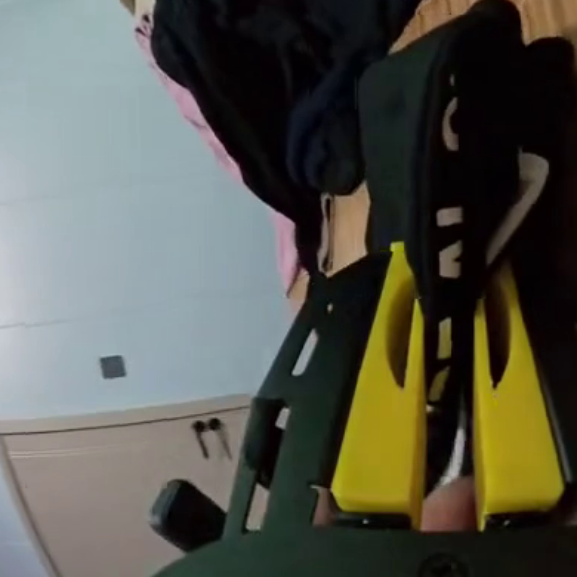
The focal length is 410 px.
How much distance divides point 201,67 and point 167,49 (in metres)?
0.062

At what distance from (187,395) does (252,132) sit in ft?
4.489

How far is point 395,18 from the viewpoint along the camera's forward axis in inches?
9.68

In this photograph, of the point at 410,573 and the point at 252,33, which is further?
the point at 252,33

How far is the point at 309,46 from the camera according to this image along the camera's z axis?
340mm

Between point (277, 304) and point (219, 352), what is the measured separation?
0.975 feet

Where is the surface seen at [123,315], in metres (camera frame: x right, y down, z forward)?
(-0.647, 0.108, 1.609)

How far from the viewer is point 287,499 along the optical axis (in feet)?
0.216

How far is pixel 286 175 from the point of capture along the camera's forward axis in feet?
1.729

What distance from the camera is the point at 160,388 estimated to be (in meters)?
1.636

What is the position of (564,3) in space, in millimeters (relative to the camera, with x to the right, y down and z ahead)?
(88, -103, 100)

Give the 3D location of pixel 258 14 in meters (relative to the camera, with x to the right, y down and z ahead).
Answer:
(-0.047, -0.252, 0.347)

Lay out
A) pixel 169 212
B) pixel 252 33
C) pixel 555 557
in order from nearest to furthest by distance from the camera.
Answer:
pixel 555 557 → pixel 252 33 → pixel 169 212

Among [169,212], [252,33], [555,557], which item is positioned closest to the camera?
[555,557]

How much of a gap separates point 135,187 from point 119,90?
39.8 centimetres

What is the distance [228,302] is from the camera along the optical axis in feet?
5.406

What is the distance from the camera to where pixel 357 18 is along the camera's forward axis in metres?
0.287

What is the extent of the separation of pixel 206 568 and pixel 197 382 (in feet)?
5.469

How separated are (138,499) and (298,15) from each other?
1826mm

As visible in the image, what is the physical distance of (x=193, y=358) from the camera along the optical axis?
1645 millimetres

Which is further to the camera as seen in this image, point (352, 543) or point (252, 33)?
point (252, 33)

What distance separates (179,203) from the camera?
1604mm
